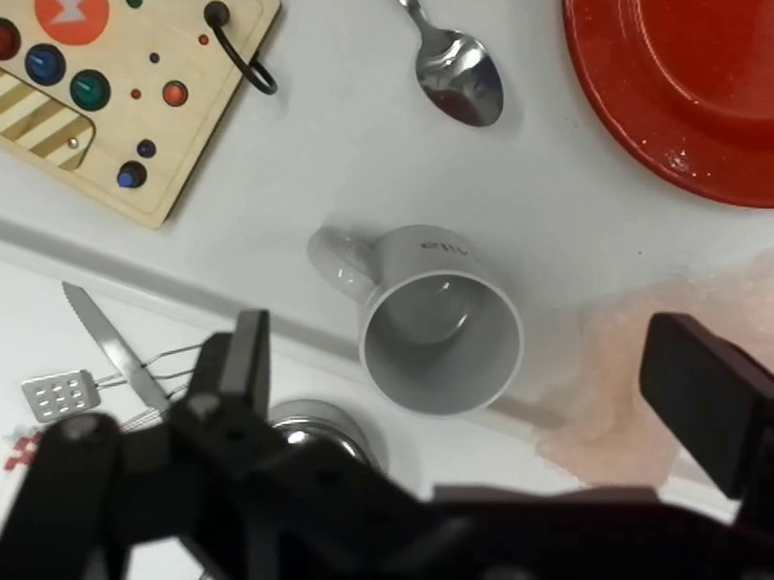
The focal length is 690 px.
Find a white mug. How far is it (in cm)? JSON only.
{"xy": [441, 324], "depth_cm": 43.6}
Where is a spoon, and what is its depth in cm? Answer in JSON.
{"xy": [458, 76], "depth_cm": 38.9}
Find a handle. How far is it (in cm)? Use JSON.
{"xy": [337, 252], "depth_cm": 38.0}
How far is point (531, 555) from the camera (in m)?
0.085
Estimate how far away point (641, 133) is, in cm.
39.0
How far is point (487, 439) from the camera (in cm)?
45.8
